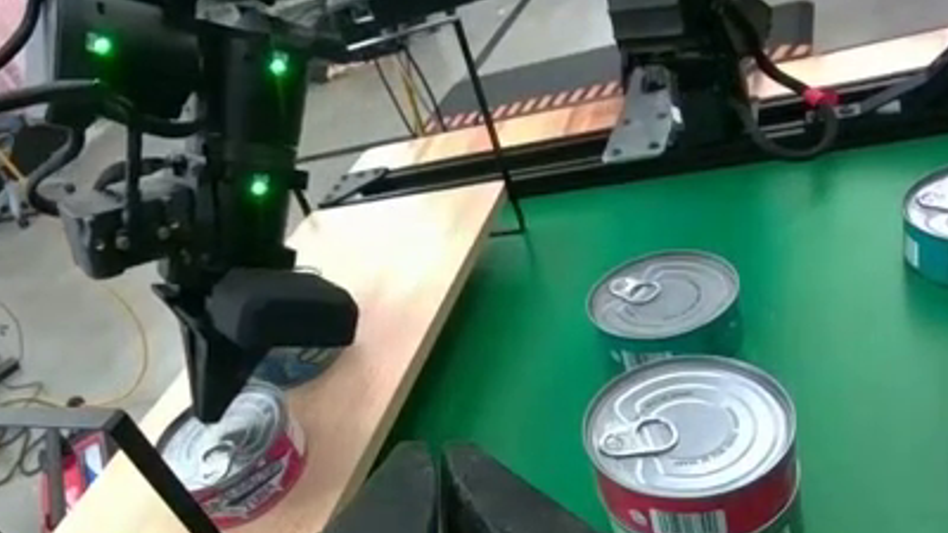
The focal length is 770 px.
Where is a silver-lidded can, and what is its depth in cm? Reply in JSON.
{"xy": [662, 304], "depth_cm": 44.6}
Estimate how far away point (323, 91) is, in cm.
419.1
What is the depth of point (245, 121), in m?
0.370
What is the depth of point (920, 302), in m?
0.411
